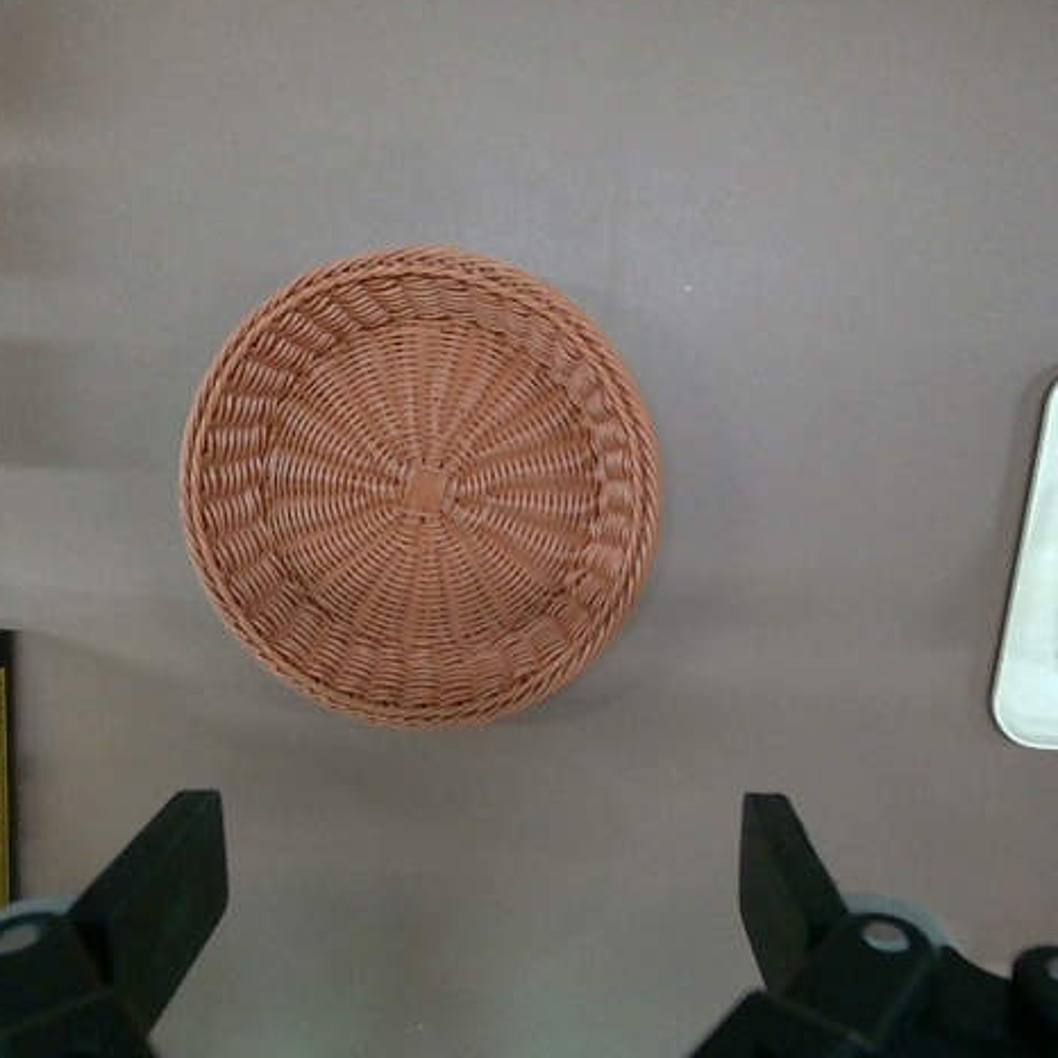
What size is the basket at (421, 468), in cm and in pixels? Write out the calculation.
True span ≈ 29.1 cm
Opposite edges: (420, 248), (420, 725)
Span in pixels = 725 − 248 = 477 px
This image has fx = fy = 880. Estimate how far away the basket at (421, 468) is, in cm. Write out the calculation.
Depth = focal length × true span ÷ span in pixels = 880 × 29.1 ÷ 477 = 53.7 cm
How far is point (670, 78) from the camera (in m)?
0.547
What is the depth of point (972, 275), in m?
0.564
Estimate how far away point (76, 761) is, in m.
0.621
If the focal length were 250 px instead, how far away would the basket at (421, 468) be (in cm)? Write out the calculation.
Depth = focal length × true span ÷ span in pixels = 250 × 29.1 ÷ 477 = 15.3 cm
